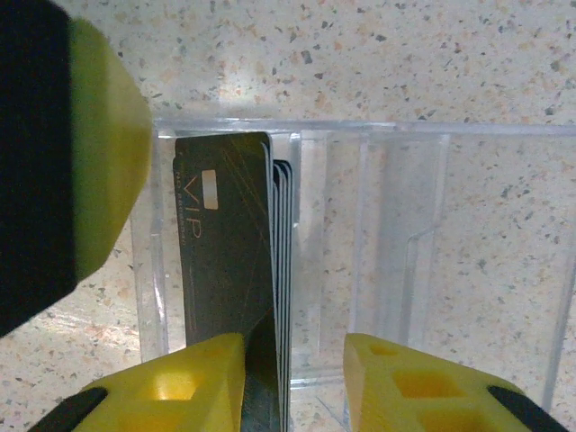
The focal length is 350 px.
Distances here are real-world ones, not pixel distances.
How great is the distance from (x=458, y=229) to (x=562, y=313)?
0.071 m

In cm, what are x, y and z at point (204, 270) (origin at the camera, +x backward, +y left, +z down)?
(-10.2, 2.4, 1.5)

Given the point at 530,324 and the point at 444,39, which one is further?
the point at 530,324

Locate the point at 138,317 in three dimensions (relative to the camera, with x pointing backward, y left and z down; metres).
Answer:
(-0.135, 0.058, 0.038)

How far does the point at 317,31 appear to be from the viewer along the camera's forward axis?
124 mm

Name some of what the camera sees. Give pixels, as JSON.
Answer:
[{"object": "clear plastic box", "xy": [422, 225]}]

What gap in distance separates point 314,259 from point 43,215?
4.19 inches

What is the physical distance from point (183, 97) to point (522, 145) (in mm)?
135

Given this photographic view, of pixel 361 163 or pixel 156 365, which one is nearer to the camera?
pixel 156 365

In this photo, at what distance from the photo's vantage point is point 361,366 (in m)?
0.072

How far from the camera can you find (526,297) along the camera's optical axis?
158 mm

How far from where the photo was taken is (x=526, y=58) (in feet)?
0.449

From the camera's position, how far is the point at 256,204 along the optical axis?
0.273 feet

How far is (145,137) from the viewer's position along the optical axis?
0.074m

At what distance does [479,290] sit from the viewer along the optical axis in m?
0.154

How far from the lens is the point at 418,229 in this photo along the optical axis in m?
0.144

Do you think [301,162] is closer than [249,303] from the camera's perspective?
No

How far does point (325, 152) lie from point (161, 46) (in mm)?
67
